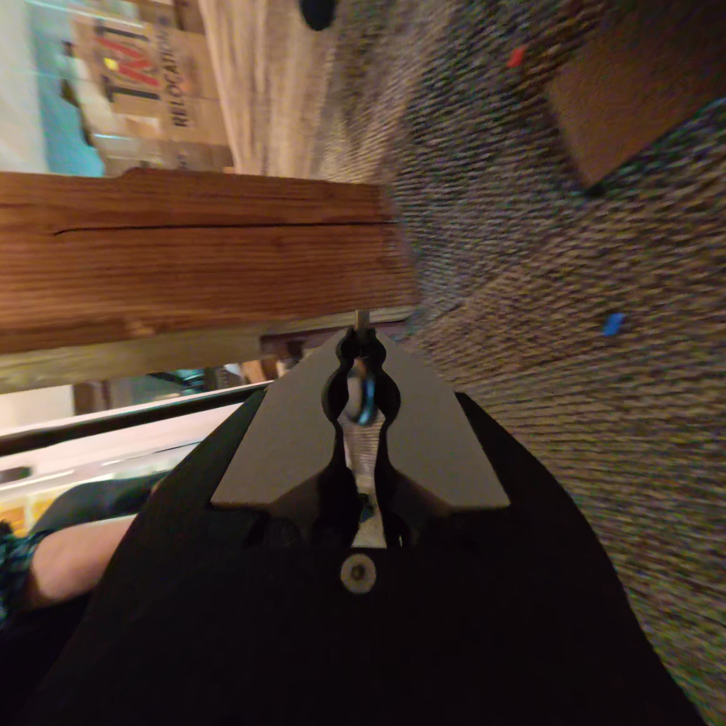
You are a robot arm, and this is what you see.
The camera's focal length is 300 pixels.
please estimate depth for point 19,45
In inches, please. 82.5 inches
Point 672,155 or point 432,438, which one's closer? point 432,438
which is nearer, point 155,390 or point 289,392 point 289,392
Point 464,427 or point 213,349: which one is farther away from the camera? point 213,349
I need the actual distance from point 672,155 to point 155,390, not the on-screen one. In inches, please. 155.5 inches
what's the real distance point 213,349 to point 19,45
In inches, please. 138.2 inches
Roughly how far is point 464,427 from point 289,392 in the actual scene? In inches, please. 2.1 inches
